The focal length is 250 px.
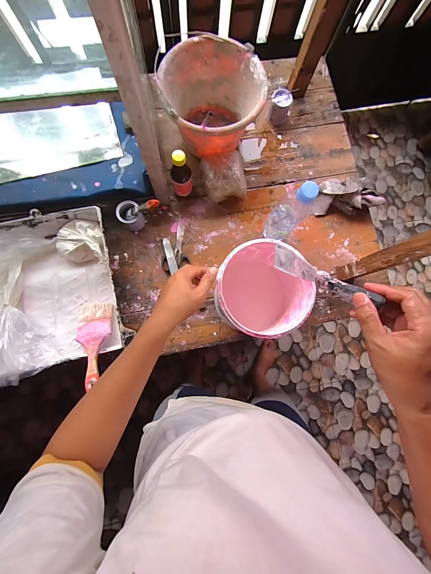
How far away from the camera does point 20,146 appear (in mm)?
1261

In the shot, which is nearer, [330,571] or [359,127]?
[330,571]

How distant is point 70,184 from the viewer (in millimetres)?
616

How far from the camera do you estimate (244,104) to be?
64.9 centimetres

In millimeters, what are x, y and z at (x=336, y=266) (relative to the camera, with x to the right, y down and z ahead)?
(323, -54, 667)

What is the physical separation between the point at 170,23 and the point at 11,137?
90.9cm

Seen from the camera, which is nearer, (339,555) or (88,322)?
(339,555)

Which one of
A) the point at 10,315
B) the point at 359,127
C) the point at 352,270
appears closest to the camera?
the point at 10,315

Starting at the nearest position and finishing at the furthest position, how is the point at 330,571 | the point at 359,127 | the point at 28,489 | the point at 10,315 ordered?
the point at 330,571
the point at 28,489
the point at 10,315
the point at 359,127

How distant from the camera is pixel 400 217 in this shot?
1.523m

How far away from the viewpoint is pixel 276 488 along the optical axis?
27.3 centimetres

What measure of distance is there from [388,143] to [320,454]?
1958 mm

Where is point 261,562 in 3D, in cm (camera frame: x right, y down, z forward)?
(3.4, 20.1, 18.3)

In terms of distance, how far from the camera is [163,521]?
0.689 feet

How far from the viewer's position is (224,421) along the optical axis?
1.293 ft

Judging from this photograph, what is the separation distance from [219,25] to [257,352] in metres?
1.444

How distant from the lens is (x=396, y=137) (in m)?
1.618

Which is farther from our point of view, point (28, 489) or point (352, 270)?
point (352, 270)

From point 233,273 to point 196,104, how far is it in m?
0.488

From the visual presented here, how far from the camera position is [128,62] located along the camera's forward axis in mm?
305

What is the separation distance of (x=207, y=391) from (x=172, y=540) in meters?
1.154

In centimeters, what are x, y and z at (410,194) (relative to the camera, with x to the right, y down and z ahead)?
(121.7, -57.8, 156.5)

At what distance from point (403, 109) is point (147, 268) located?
2.029 metres
